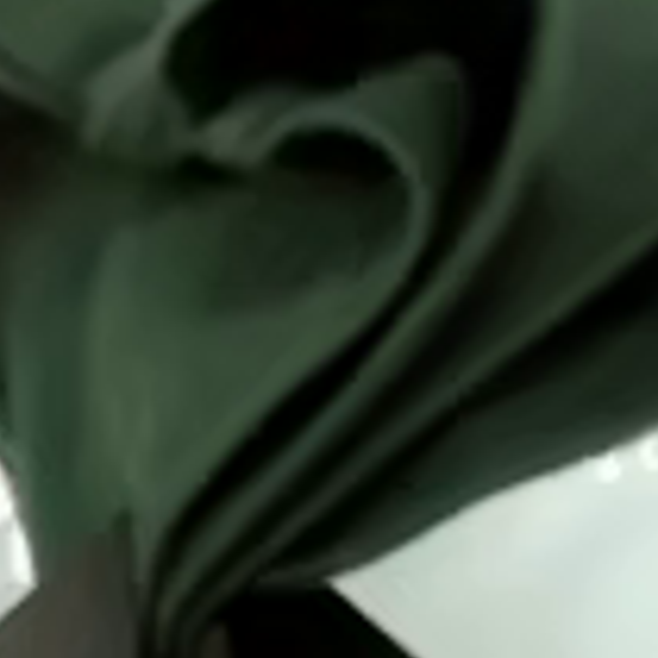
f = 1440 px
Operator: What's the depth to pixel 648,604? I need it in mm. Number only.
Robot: 373
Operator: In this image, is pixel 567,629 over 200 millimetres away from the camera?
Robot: Yes.
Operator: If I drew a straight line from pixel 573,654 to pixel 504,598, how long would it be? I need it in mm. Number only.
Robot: 22
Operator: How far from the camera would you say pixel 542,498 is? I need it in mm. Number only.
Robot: 380
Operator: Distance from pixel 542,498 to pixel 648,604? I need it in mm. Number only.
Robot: 36
